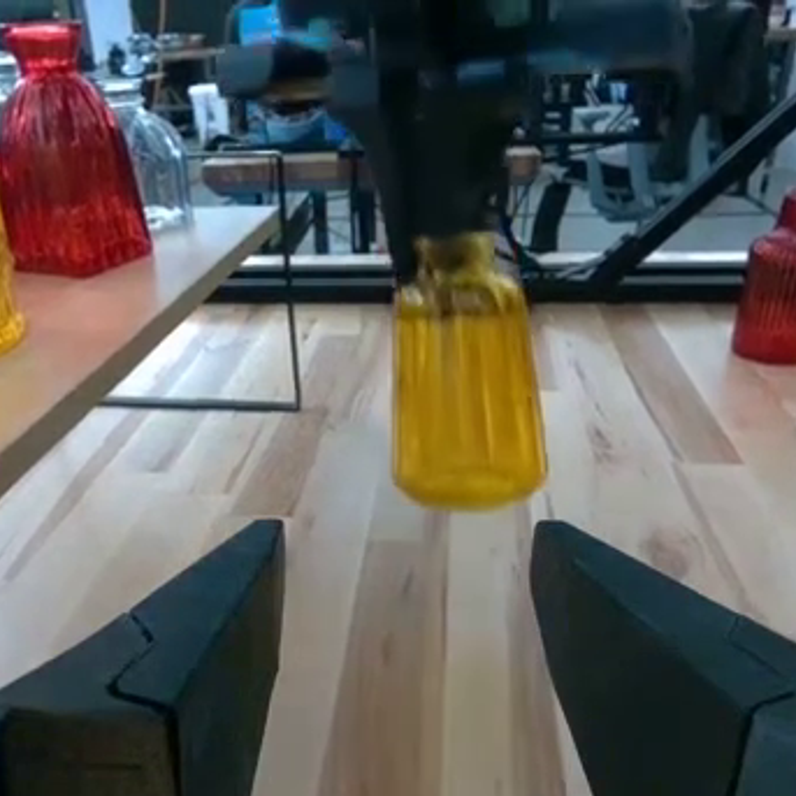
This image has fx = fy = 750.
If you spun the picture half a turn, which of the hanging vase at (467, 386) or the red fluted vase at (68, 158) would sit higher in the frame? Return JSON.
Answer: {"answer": "the hanging vase"}
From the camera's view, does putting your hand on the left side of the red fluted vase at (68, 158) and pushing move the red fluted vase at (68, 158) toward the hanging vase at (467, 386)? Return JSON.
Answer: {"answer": "yes"}
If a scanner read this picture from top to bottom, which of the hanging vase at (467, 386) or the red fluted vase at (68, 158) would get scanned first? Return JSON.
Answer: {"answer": "the red fluted vase"}
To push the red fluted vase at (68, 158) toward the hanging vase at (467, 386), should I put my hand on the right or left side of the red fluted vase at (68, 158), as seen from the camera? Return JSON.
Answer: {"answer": "left"}
